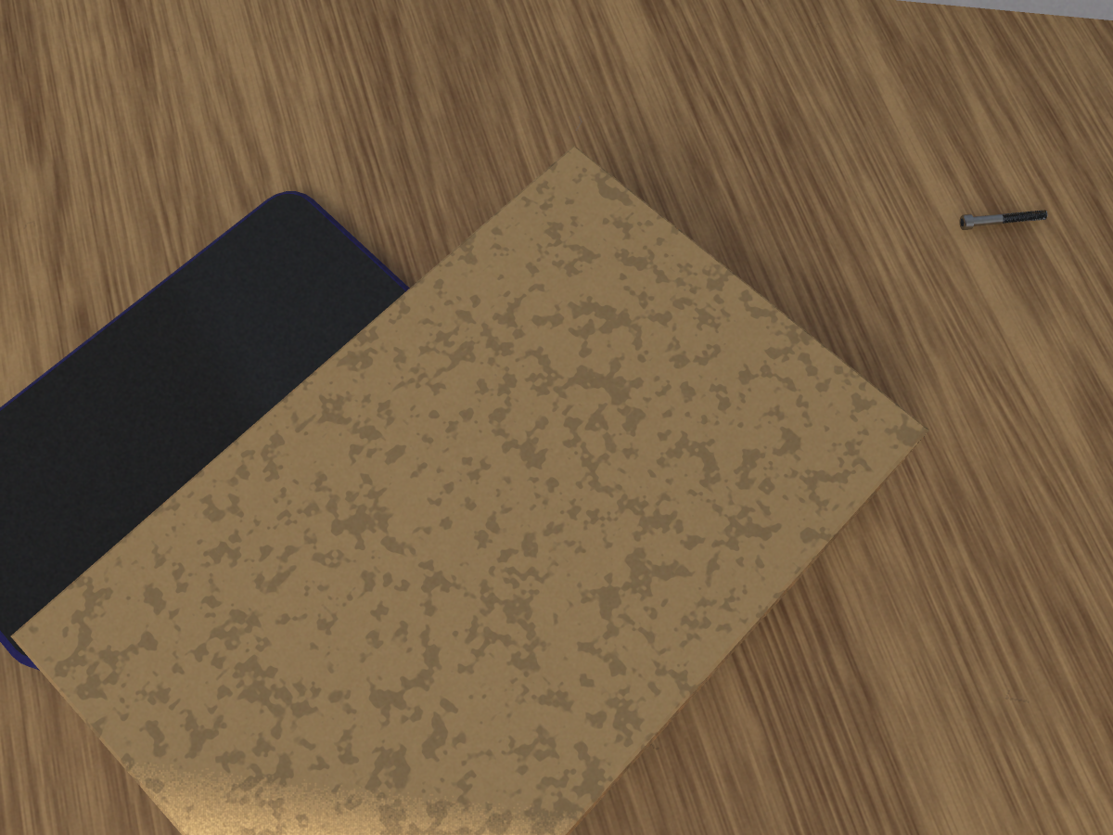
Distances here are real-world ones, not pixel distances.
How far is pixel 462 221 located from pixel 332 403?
0.094 m

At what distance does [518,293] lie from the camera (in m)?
0.284

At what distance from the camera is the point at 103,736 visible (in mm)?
243

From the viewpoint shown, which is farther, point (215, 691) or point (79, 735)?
point (79, 735)

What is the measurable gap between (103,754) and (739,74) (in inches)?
10.68

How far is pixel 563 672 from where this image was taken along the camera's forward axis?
24.9cm

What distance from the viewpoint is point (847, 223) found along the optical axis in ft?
1.131

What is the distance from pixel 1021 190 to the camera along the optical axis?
1.146 feet

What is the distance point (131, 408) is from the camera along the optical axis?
0.311 m

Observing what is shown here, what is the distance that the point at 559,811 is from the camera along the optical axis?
0.238 meters

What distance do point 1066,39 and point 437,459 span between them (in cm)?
25.7

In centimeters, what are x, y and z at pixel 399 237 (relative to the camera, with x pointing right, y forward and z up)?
(-4.7, 34.2, 5.4)

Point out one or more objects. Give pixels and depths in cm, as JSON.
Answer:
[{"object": "box", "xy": [477, 539], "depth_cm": 26.0}, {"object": "phone", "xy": [172, 391], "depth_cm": 31.3}]

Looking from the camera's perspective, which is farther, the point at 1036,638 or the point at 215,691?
the point at 1036,638

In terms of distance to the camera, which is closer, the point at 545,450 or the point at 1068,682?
the point at 545,450

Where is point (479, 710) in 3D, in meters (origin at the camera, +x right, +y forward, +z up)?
(-0.017, 0.246, -0.063)

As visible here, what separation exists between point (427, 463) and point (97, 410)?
10.5 centimetres

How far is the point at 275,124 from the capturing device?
1.170 feet
